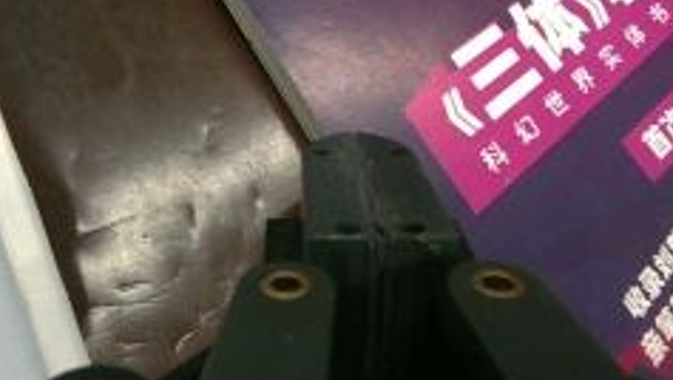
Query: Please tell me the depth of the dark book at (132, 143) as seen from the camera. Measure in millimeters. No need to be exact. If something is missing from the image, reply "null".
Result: 111
